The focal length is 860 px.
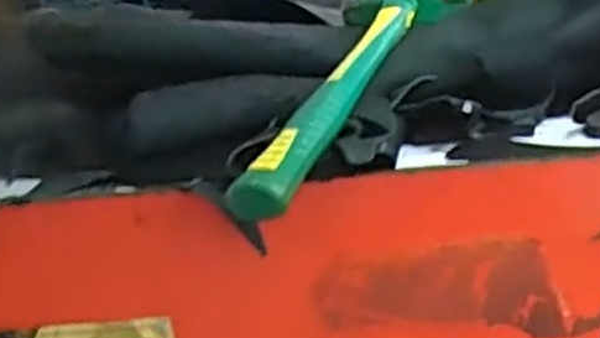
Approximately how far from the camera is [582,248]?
1.562ft

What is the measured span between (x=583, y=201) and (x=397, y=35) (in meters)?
0.206

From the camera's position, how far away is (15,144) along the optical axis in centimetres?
64.2

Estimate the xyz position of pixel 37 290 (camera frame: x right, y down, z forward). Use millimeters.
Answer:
(-176, 83, 603)

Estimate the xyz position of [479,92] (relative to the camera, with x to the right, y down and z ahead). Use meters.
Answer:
(0.116, -0.050, 0.552)

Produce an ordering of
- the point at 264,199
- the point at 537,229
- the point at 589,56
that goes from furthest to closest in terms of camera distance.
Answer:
the point at 589,56 → the point at 537,229 → the point at 264,199

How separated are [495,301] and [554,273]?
3.9 cm

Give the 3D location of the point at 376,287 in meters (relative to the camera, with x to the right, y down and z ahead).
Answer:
(0.046, 0.071, 0.512)

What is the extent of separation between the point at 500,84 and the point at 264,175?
7.53 inches

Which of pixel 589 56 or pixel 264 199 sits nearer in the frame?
pixel 264 199

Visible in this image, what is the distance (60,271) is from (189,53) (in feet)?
0.571

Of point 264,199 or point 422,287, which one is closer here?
point 264,199

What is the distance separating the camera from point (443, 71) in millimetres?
563

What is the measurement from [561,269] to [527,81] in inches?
5.15

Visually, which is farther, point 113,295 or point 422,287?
point 113,295

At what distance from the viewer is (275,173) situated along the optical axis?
17.44 inches

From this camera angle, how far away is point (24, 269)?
584mm

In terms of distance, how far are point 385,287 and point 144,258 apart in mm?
150

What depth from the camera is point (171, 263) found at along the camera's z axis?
0.538 m

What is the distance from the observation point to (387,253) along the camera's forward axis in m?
0.501

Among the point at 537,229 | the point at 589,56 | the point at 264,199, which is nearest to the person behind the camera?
the point at 264,199

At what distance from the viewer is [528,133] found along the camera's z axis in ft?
1.743

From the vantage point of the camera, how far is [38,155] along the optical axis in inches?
24.71
